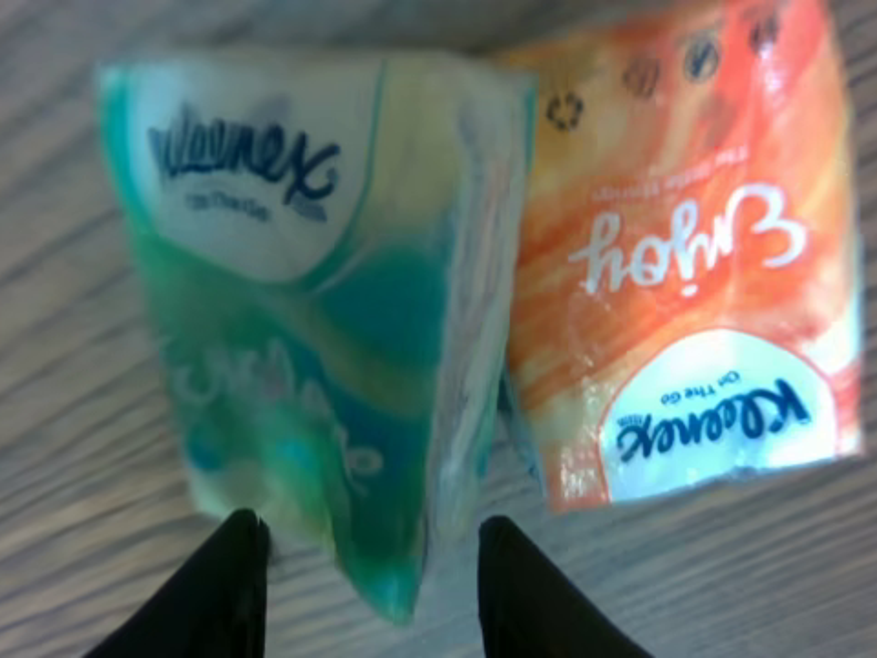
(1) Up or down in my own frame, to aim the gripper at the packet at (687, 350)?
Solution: up
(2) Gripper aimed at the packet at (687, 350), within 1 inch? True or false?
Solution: false
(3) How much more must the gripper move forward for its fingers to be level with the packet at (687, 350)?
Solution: around 0.014 metres
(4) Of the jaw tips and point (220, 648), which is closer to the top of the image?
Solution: the jaw tips
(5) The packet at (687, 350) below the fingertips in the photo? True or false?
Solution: false
